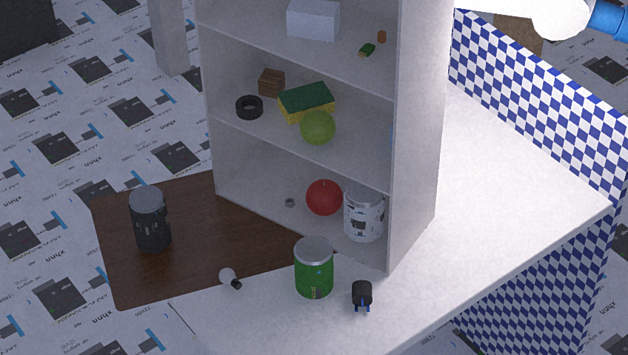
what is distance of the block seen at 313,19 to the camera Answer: 181cm
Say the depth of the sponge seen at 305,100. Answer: 202cm
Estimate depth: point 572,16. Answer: 204cm
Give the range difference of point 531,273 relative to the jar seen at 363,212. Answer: 51cm
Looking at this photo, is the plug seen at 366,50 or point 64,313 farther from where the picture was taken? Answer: Point 64,313
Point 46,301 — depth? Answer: 308cm
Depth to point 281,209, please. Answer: 217cm
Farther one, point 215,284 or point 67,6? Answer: Point 67,6
